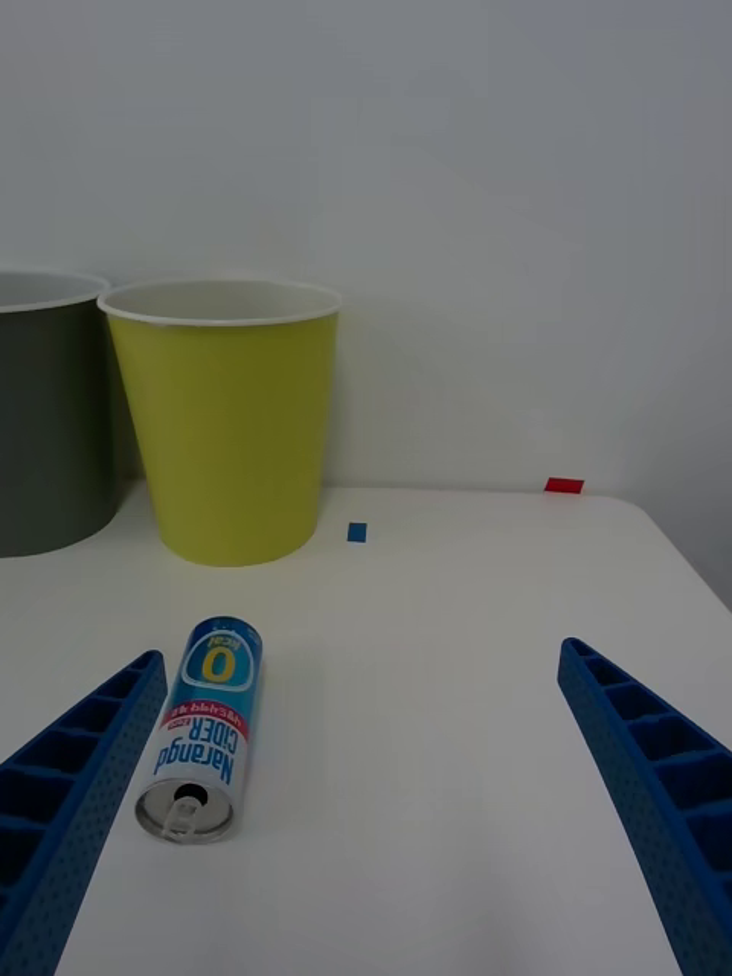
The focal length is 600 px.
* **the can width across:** 49 millimeters
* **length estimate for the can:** 135 millimeters
